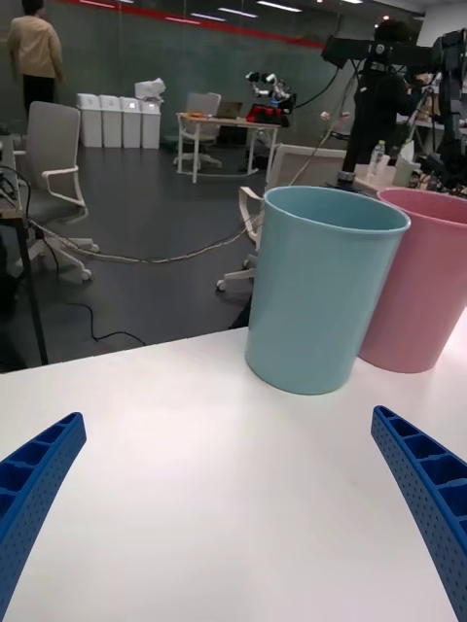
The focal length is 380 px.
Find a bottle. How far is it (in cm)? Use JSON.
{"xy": [378, 158], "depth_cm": 237.5}
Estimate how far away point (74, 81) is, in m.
5.585
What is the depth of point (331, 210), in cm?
50.1
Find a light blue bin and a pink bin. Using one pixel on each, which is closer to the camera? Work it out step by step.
Light blue bin: at (320, 273), depth: about 39.2 cm
Pink bin: at (425, 290), depth: about 47.2 cm
Comparison: 39.2 < 47.2
Answer: light blue bin
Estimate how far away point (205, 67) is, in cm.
609.8
